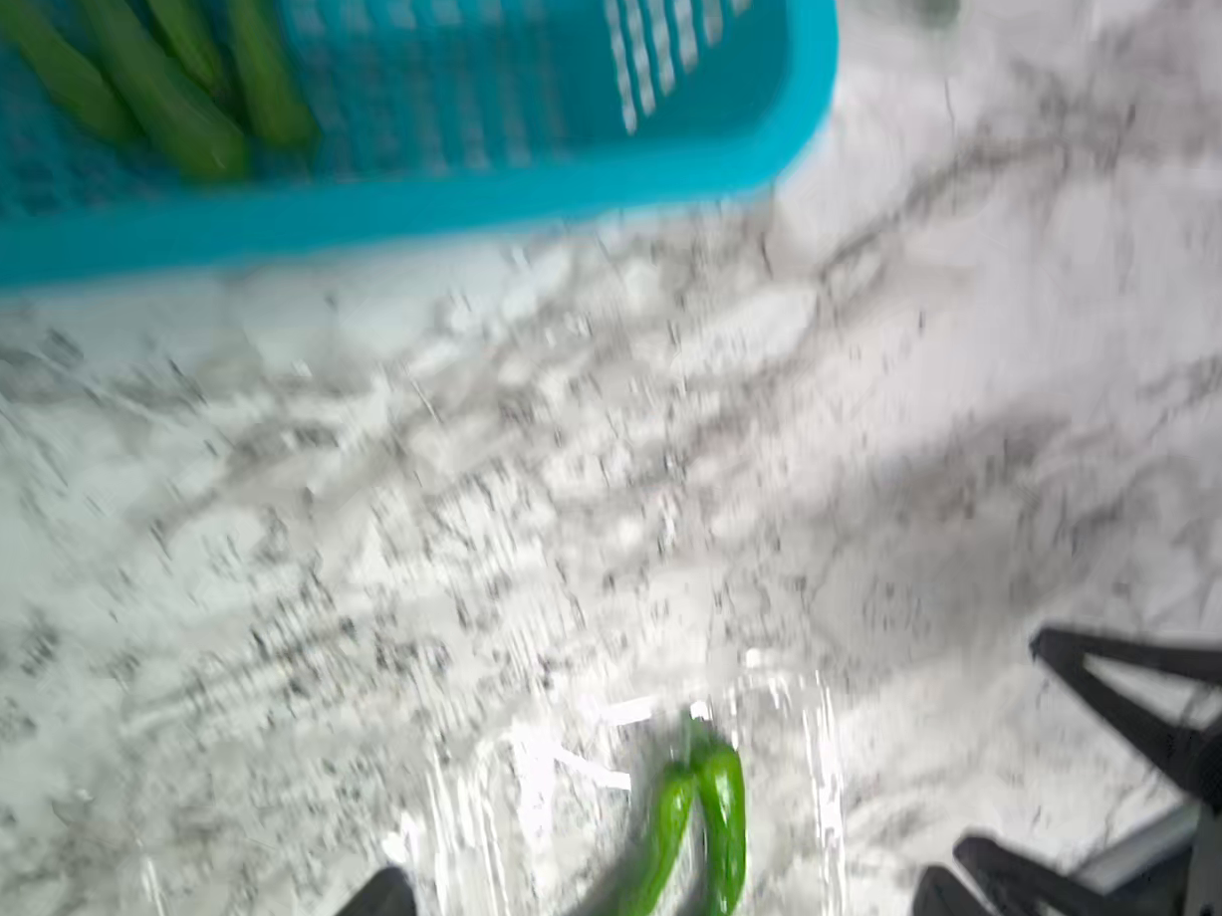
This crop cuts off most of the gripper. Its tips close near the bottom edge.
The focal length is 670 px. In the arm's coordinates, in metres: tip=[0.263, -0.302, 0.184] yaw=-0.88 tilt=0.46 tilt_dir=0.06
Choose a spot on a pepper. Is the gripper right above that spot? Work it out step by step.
Pepper: at (674, 795)
Going straight down, the gripper lands at: (519, 611)
Error right in the picture ~ 0.060 m
Error up in the picture ~ -0.074 m
Picture right, in the arm's axes = (cos(yaw), sin(yaw)) = (cos(-0.88), sin(-0.88)) = (0.637, -0.771)
Picture up, in the arm's axes = (-sin(yaw), cos(yaw)) = (0.771, 0.637)
Move = error right * picture right + error up * picture up = 0.060 * (0.637, -0.771) + (-0.074) * (0.771, 0.637) = (-0.019, -0.093) m
New position = tip + move = (0.263, -0.302) + (-0.019, -0.093) = (0.244, -0.395) m
Length of the move = sqrt((-0.019)**2 + (-0.093)**2) = 0.095 m
Lined up (within 0.02 m)? 0.095 >= 0.02, so no
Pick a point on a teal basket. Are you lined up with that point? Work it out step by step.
Teal basket: at (542, 65)
Going straight down, the gripper lands at: (519, 611)
Error right in the picture ~ 0.012 m
Error up in the picture ~ 0.185 m
Picture right, in the arm's axes = (cos(yaw), sin(yaw)) = (cos(-0.88), sin(-0.88)) = (0.637, -0.771)
Picture up, in the arm's axes = (-sin(yaw), cos(yaw)) = (0.771, 0.637)
Move = error right * picture right + error up * picture up = 0.012 * (0.637, -0.771) + 0.185 * (0.771, 0.637) = (0.150, 0.109) m
New position = tip + move = (0.263, -0.302) + (0.150, 0.109) = (0.413, -0.193) m
Length of the move = sqrt(0.150**2 + 0.109**2) = 0.185 m
Lined up (within 0.02 m)? 0.185 >= 0.02, so no
